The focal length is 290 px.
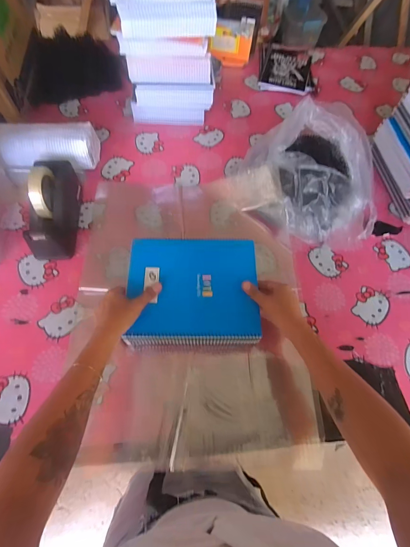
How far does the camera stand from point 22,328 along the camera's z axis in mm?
572

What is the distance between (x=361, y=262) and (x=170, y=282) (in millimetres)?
446

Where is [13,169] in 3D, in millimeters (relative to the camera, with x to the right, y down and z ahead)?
(-455, -248, 691)

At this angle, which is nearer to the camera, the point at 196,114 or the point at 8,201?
the point at 8,201

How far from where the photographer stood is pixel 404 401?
21.89 inches

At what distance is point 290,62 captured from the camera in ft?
3.23

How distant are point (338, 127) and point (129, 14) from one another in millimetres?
497

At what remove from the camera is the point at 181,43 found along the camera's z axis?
2.178 feet

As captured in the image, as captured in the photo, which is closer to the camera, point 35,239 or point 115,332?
point 115,332

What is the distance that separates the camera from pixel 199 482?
2.045 ft

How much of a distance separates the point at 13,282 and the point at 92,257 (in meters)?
0.17

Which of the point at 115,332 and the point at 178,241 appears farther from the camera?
the point at 178,241

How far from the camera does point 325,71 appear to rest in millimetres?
1028

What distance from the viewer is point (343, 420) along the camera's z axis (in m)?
0.40

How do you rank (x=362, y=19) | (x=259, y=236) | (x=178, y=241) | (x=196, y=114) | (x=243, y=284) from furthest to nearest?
(x=362, y=19) → (x=196, y=114) → (x=259, y=236) → (x=178, y=241) → (x=243, y=284)

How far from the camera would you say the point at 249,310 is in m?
0.58

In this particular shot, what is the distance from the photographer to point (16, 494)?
0.30 metres

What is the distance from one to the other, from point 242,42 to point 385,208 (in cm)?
71.7

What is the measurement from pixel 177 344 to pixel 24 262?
1.270 ft

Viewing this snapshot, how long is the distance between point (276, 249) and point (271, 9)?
2.09 meters

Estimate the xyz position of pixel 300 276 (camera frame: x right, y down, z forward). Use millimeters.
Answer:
(219, 6, 671)

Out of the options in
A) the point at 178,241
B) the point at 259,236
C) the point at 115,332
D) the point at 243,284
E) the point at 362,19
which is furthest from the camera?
the point at 362,19

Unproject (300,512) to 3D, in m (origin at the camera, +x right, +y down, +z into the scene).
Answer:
(0.411, 1.028, 1.249)
